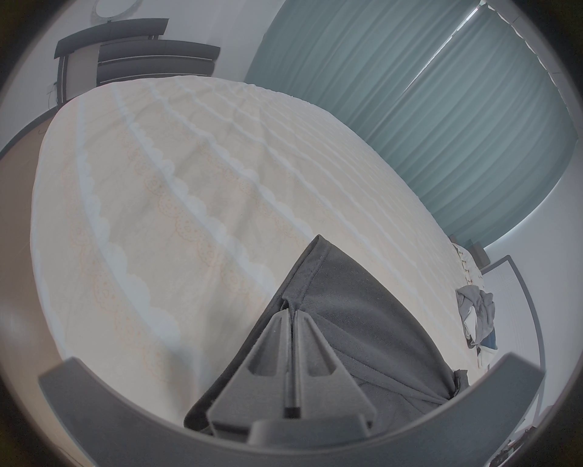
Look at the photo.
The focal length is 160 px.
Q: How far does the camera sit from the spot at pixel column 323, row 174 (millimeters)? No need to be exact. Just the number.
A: 274
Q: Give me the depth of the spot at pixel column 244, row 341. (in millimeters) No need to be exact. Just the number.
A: 90
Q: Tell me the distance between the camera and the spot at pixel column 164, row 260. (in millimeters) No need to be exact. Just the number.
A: 90
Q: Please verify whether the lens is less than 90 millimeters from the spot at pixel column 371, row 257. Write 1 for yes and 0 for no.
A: 0
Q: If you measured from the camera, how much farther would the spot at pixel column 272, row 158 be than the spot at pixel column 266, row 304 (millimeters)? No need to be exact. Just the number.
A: 106
